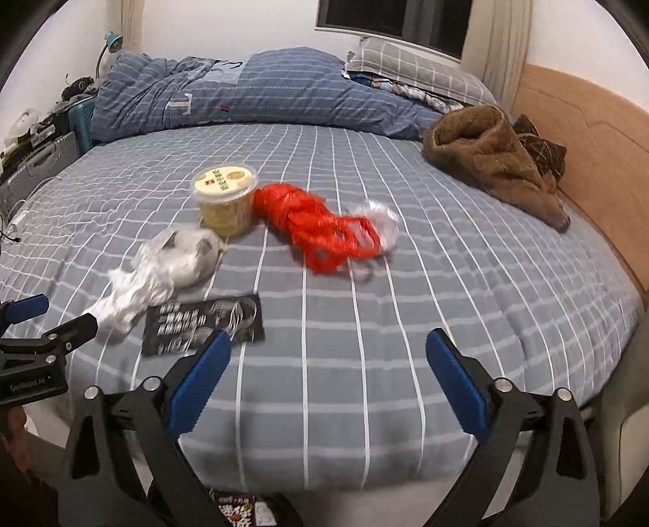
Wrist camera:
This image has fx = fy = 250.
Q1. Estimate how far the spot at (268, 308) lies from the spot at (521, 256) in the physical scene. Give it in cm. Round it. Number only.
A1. 39

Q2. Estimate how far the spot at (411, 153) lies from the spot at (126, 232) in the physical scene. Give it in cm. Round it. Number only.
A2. 74

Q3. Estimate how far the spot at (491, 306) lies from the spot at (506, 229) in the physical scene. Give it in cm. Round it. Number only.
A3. 23

